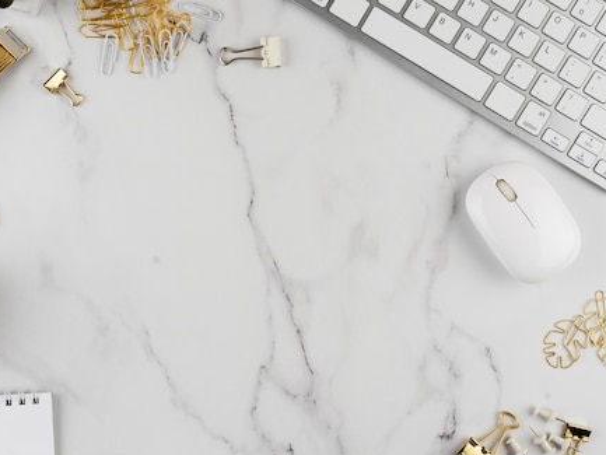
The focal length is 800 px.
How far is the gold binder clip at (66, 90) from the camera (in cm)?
73.1
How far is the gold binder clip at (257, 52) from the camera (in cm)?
73.3
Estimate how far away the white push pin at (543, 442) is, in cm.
75.0
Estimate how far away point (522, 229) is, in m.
0.702
